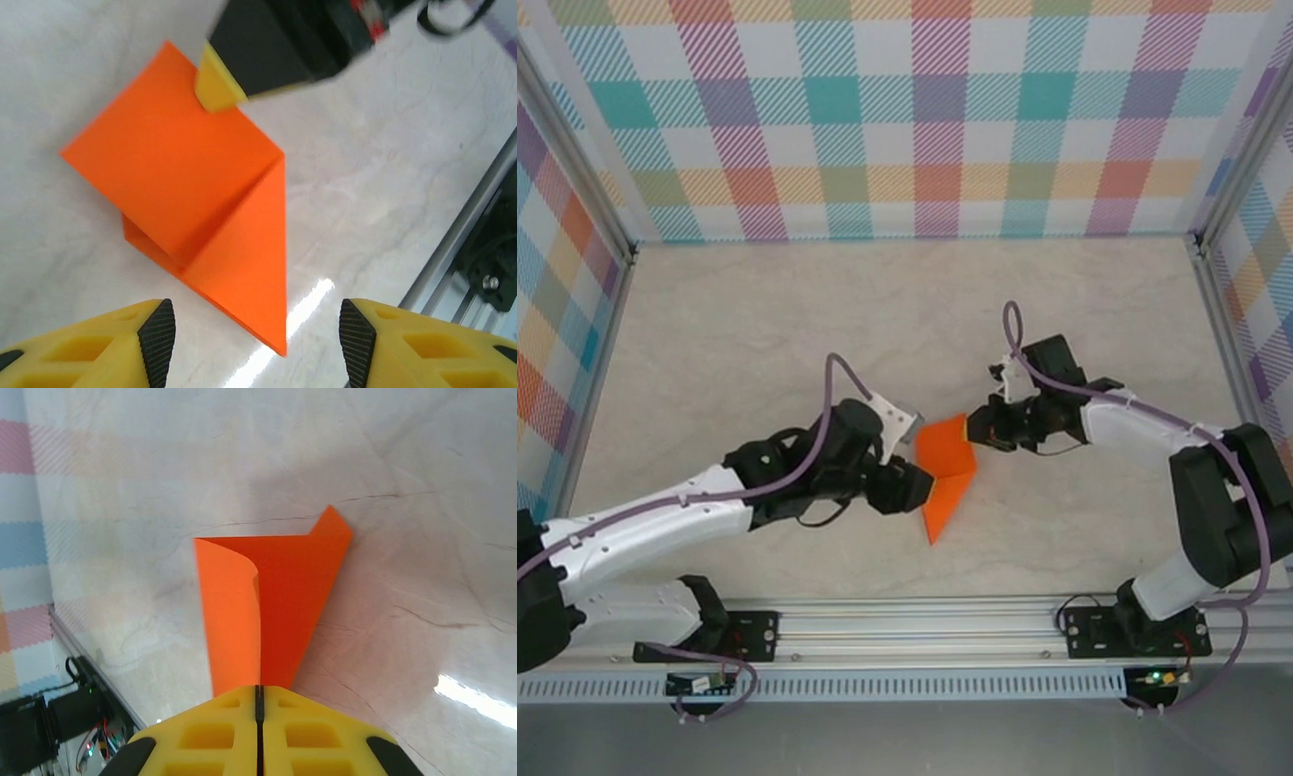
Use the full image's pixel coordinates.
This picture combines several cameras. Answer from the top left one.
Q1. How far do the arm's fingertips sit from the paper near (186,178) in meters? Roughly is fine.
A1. 0.11 m

